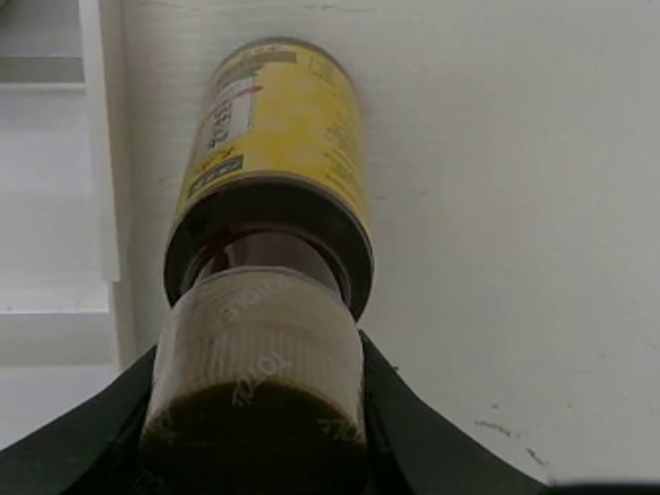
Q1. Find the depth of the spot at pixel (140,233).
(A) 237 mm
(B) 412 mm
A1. A

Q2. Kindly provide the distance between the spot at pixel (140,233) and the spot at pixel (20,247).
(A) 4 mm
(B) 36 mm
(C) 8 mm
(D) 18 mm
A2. B

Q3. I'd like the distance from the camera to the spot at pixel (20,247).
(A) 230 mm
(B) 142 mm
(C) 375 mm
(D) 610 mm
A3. A

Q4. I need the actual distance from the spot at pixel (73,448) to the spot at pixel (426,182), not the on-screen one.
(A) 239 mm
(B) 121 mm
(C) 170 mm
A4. C

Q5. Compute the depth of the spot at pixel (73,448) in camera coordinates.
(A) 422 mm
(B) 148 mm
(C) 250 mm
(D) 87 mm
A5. D

